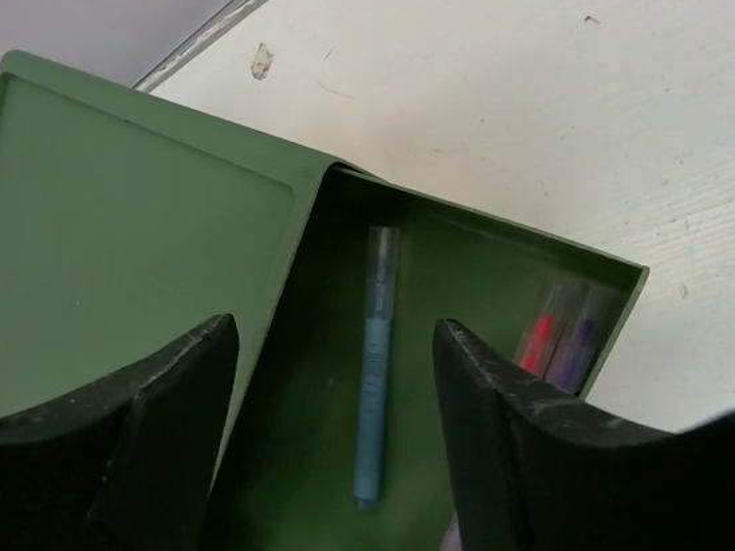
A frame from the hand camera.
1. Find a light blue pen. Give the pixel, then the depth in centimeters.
(374, 373), 22.7 centimeters
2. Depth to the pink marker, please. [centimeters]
19.4 centimeters
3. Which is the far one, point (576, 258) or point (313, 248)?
Point (313, 248)
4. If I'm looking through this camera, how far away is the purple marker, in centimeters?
18.6 centimeters
